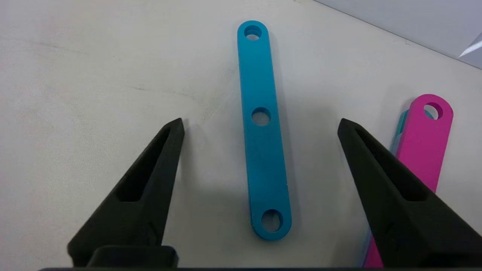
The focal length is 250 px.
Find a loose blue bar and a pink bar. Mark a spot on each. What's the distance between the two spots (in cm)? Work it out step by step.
Loose blue bar: at (264, 150), depth ≈ 11.9 cm
Pink bar: at (421, 150), depth ≈ 11.5 cm
Difference across the image ≈ 7.4 cm
Depth difference = 11.9 - 11.5 = 0.4 cm
Distance = √(difference across the image² + depth difference²) = √(7.4² + 0.4²) = 7.4 cm
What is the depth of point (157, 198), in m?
0.086
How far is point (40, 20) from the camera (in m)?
0.141
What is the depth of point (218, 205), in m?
0.117
